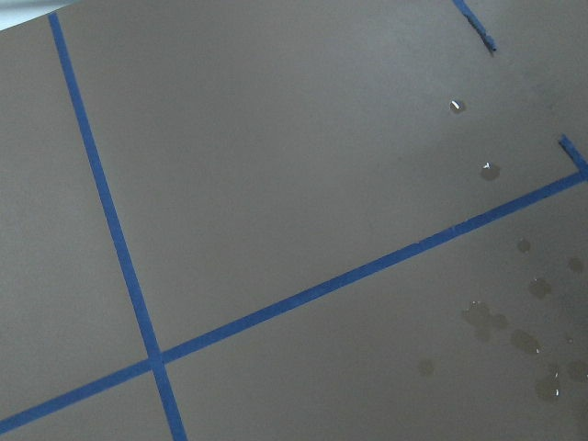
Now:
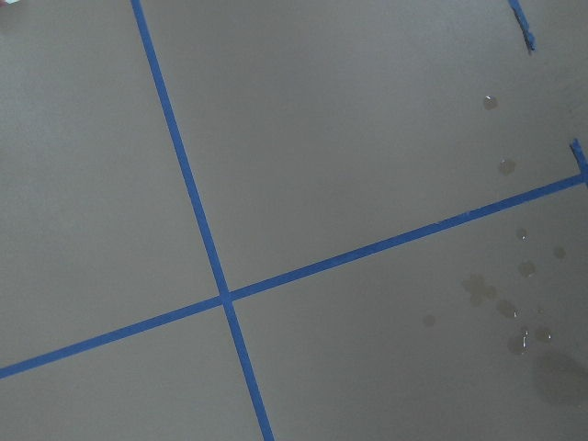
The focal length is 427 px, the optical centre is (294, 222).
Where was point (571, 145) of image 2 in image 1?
[561, 142]
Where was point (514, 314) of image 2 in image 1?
[536, 348]
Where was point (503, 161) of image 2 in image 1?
[484, 165]
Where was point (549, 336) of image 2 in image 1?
[586, 373]
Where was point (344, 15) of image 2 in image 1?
[286, 36]
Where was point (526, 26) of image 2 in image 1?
[483, 30]
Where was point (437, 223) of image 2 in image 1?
[418, 243]
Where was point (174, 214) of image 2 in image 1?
[93, 260]
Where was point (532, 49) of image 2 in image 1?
[493, 50]
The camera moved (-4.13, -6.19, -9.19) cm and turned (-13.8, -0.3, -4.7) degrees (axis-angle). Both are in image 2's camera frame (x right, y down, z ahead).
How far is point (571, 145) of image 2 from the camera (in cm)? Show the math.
In image 1: (561, 142)
Lens distortion: small
With the camera's turn undone = (561, 142) rotated by (13.8, 0.3, 4.7) degrees = (594, 53)
Disparity in y = 53 - 145 = -92 px
Pixels from centre = 53 - 222 = -169 px
Depth = (focal length · move down - pixels from centre · move ahead) / disparity = (427 · (-6.19) - (-169) · (-9.19)) / (-92) = (-2643.13 - 1553.11) / (-92) = -4196.24 / (-92) = 45.6 cm
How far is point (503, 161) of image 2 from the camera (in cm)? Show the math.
In image 1: (484, 165)
Lens distortion: small
With the camera's turn undone = (484, 165) rotated by (13.8, 0.3, 4.7) degrees = (507, 72)
Disparity in y = 72 - 161 = -89 px
Pixels from centre = 72 - 222 = -150 px
Depth = (focal length · move down - pixels from centre · move ahead) / disparity = (427 · (-6.19) - (-150) · (-9.19)) / (-89) = (-2643.13 - 1378.5) / (-89) = -4021.63 / (-89) = 45.2 cm
